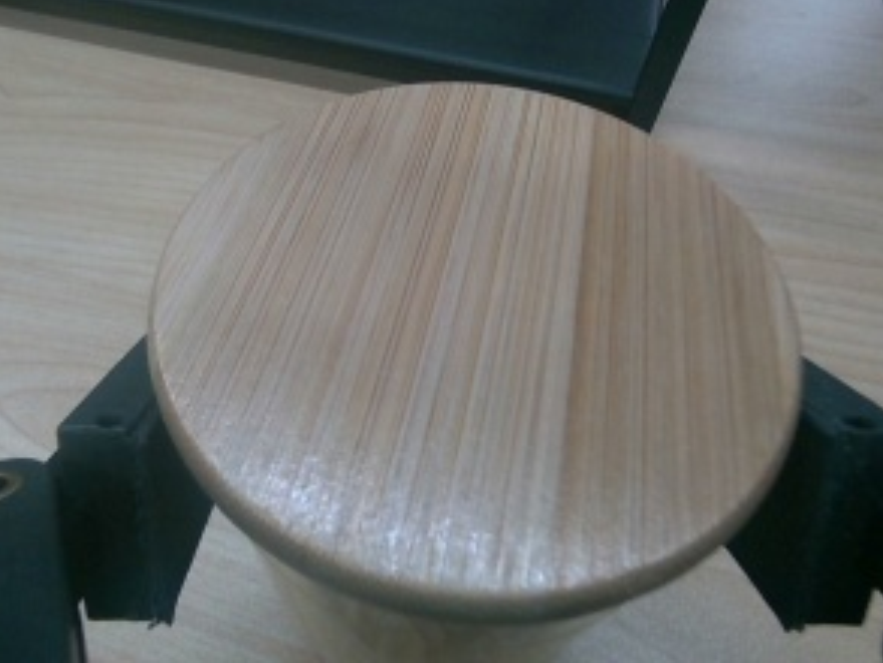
<question>Does the flat light-wood lid at <474, 339> have a width larger than 9.6 cm? Reply YES or NO.</question>
<answer>NO.</answer>
<question>What distance separates the flat light-wood lid at <474, 339> from the camera? Report lengths in cm.</question>
<answer>The distance between the camera and the flat light-wood lid at <474, 339> comes out to 7.0 cm.</answer>
